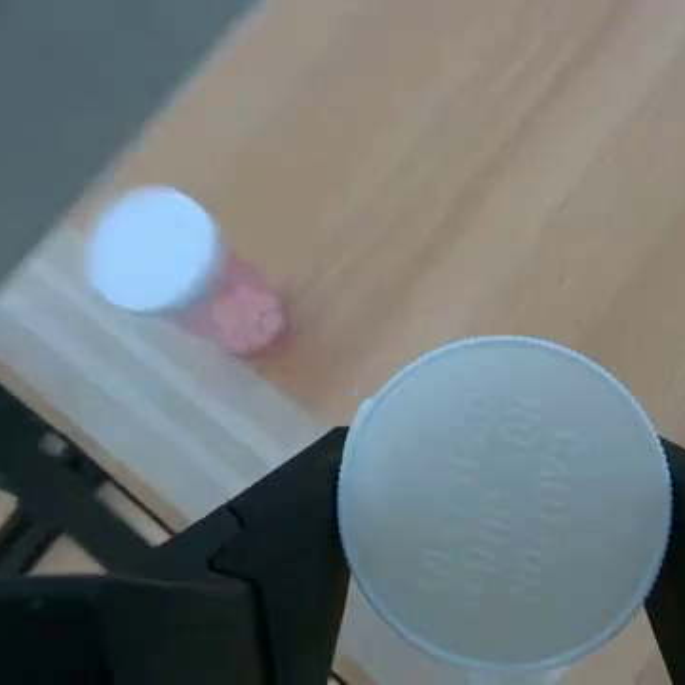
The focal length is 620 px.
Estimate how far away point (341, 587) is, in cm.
9.2
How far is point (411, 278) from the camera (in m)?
0.181
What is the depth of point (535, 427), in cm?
8.2
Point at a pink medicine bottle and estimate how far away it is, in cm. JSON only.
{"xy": [166, 273], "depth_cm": 12.1}
